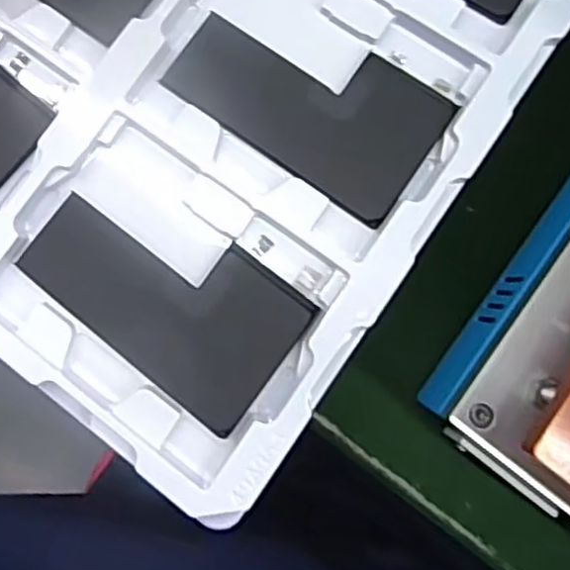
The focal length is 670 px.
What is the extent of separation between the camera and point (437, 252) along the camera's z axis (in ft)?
1.253

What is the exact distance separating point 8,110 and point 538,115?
283 millimetres

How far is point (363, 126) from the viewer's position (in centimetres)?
27.8

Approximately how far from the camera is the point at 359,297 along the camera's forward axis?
10.65 inches

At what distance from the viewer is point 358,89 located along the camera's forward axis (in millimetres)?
278

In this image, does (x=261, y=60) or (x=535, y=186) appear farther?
(x=535, y=186)

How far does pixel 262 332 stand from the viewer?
0.912ft

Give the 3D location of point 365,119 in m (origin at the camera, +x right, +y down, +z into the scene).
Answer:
(0.033, -0.069, 0.278)

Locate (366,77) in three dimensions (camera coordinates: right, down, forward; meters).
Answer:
(0.034, -0.088, 0.279)

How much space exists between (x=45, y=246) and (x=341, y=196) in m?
0.123

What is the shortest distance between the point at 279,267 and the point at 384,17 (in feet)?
0.373

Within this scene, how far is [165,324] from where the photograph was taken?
0.275 metres

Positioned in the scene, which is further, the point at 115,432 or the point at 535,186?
the point at 535,186

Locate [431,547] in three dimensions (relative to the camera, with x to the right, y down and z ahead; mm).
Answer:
(77, 140, 439)

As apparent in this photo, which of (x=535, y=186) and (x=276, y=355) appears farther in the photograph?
(x=535, y=186)

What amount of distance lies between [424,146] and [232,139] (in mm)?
78

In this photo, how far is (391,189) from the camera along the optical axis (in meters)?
0.278

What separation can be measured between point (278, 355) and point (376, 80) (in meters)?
0.119

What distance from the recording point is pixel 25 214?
26.8cm

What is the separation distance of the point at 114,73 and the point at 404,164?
0.409 feet

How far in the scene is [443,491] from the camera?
38.1cm
